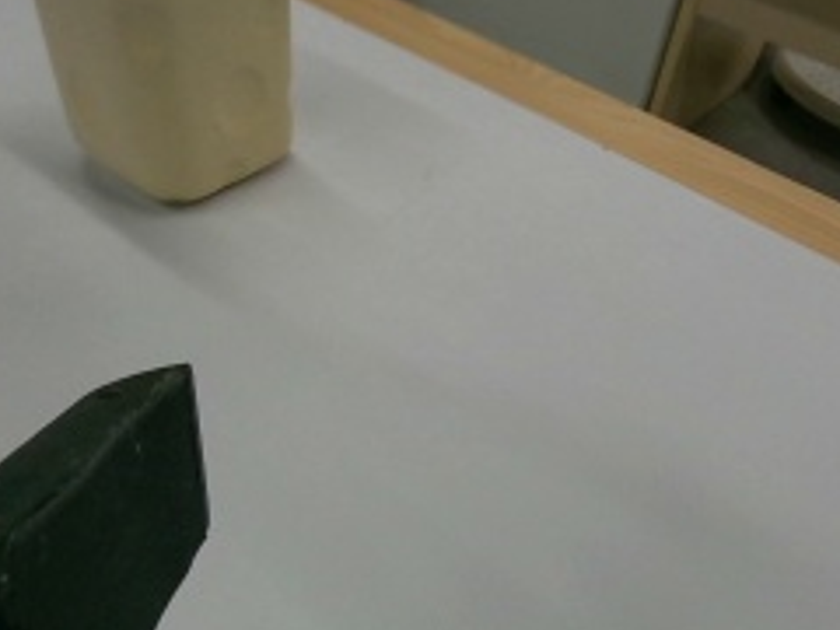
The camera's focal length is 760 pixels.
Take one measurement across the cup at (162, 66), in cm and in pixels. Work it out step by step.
Physical size ≈ 9.6 cm
Edges: (54, 66), (288, 66)
Apparent size = 288 − 54 = 234 px
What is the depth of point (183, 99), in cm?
30.4
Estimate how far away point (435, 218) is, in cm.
36.0
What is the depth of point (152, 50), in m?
0.285
